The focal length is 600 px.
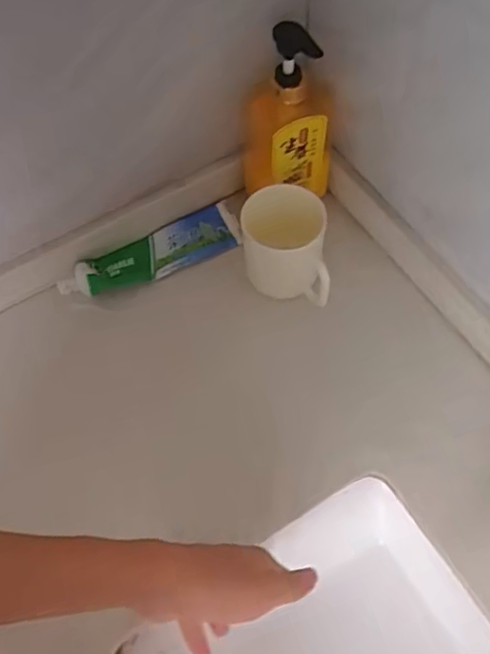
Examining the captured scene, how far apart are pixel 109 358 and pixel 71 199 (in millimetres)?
161

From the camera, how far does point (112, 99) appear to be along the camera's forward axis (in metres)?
0.509

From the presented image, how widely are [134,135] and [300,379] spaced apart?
0.286 m

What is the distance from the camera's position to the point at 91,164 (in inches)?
21.61

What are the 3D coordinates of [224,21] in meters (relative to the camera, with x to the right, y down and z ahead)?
(-0.018, -0.270, 0.508)

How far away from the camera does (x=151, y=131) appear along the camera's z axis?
0.560m

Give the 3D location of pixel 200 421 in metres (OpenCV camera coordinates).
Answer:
(-0.044, 0.093, 0.612)

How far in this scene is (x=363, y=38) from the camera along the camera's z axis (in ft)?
1.576

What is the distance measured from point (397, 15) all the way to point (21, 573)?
0.461 metres

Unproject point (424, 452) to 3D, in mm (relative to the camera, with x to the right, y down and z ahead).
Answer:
(168, 117, 571)

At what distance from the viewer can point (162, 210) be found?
630 mm

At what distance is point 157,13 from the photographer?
0.464 m

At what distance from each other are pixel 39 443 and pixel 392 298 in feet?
1.240

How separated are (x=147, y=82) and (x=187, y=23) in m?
0.062

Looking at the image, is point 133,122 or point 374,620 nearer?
point 133,122

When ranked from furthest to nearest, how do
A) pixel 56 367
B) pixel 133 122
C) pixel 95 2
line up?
pixel 56 367, pixel 133 122, pixel 95 2

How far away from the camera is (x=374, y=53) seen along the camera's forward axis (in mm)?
482

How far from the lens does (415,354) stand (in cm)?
58.8

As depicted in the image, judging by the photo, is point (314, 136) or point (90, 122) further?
point (314, 136)

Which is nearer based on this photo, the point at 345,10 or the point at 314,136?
the point at 345,10

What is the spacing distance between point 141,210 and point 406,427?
13.45 inches

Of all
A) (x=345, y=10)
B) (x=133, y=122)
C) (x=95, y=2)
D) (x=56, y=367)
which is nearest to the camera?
(x=95, y=2)

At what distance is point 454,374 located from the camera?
1.887ft
